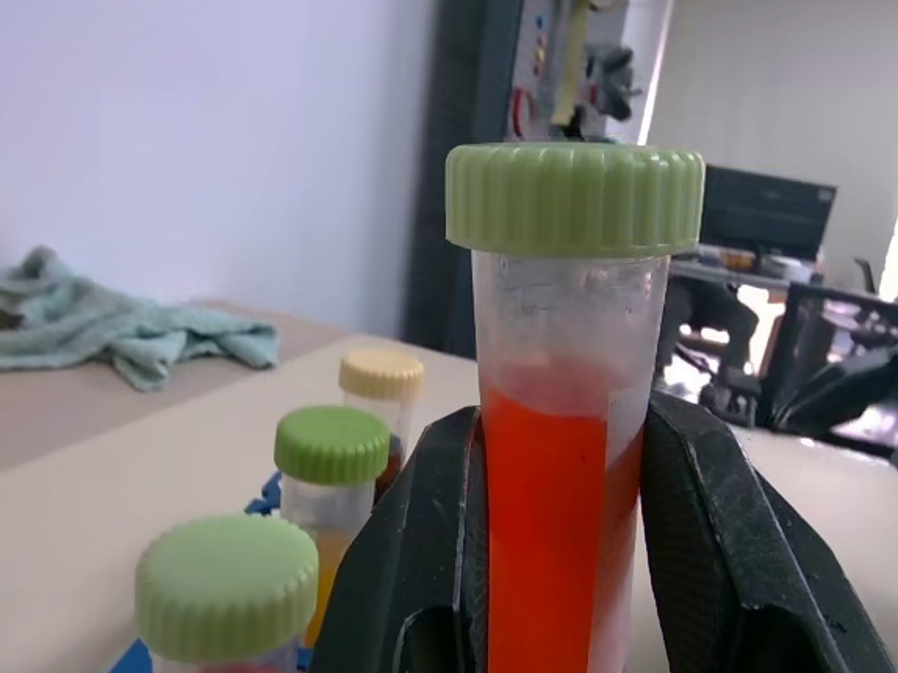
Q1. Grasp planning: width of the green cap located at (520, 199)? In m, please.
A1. 0.012 meters.

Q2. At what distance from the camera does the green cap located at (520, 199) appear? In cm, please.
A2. 7.2 centimeters.

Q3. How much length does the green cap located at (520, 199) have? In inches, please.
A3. 1.2 inches.

